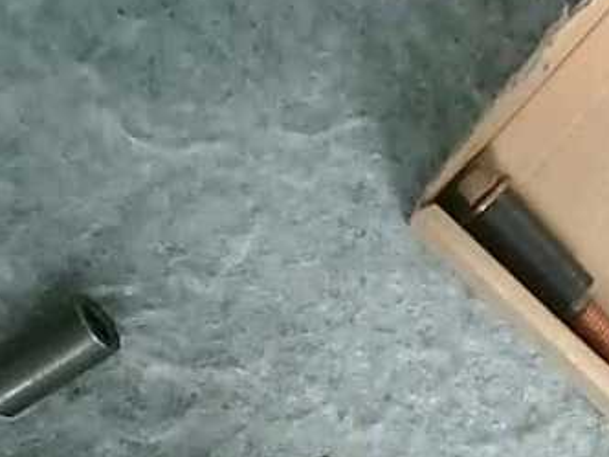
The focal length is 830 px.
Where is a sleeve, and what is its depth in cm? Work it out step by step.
Pixel: (44, 356)
Edge pixels: (24, 325), (63, 385)
Size in the image = sqrt((63 - 24)^2 + (385 - 325)^2) = 72 px
Physical size: about 1.9 cm
Depth = focal length * physical size / size in the image = 830 * 1.9 / 72 = 21.9 cm
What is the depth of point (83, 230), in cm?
22.2
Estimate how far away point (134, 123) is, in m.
0.220
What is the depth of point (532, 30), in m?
0.223
